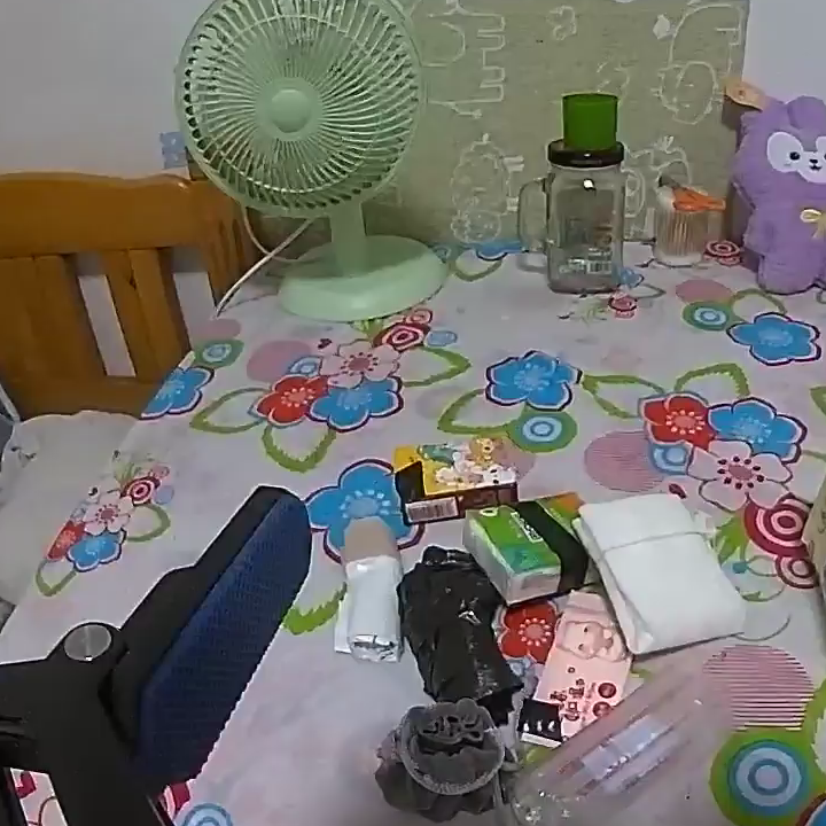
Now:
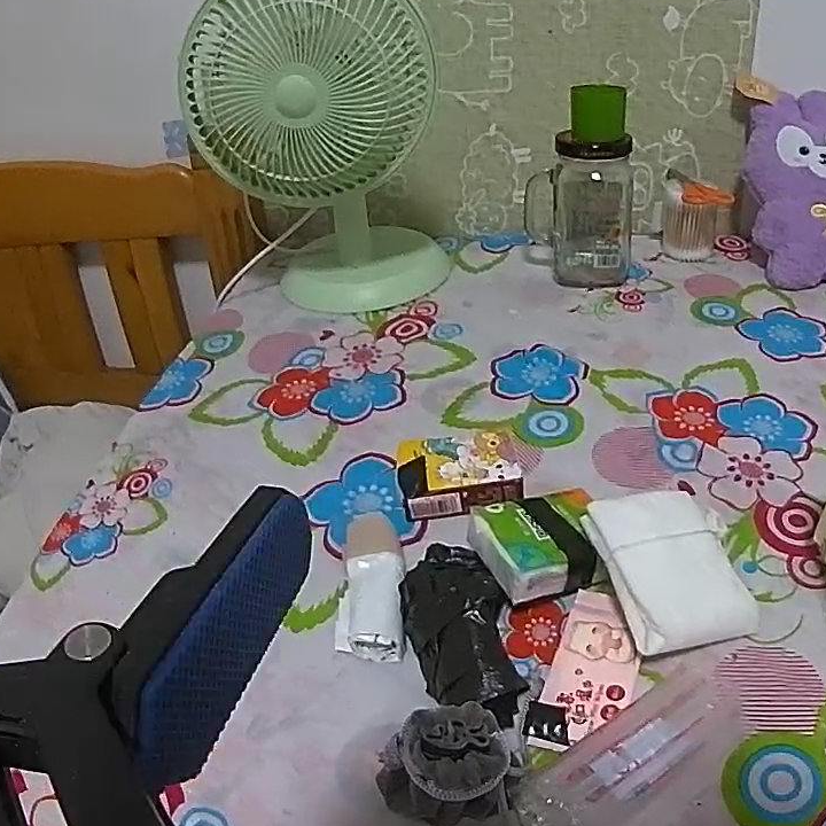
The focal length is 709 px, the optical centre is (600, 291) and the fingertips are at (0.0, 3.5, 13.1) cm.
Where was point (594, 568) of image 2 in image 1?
[586, 569]
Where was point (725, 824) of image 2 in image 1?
[713, 816]
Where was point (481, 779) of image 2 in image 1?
[475, 773]
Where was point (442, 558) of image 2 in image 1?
[438, 560]
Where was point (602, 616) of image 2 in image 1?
[594, 616]
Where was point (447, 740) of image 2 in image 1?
[443, 735]
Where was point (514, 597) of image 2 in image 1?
[509, 597]
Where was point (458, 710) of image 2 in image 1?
[453, 706]
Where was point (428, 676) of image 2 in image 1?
[425, 674]
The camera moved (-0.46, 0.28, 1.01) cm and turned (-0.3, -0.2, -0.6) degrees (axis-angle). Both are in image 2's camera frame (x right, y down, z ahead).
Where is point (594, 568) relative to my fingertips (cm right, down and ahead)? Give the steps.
In image 1: (586, 569)
Lens distortion: small
With the camera's turn undone = (586, 569) rotated by (0.3, 0.2, 0.6) degrees = (586, 565)
Shift in x = 586 − 594 = -8 px, too small to triangulate
Estimated depth ≈ 34.4 cm
Right of the camera ≈ -0.3 cm
Down from the camera ≈ 14.2 cm
From the fingertips = (right, down, depth) − fingertips = (-0.3, 14.2, 34.4) − (0.0, 3.5, 13.1) = (-0.3, 10.7, 21.3) cm
Between the fingers? no
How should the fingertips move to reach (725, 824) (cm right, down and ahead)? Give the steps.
In image 1: (713, 816)
Lens distortion: too large to triangulate
Estimated depth ≈ 22.9 cm
Right of the camera ≈ 5.2 cm
Down from the camera ≈ 22.1 cm
From the fingertips = (right, down, depth) − fingertips = (5.2, 22.1, 22.9) − (0.0, 3.5, 13.1) = (5.2, 18.6, 9.8) cm
Between the fingers? no
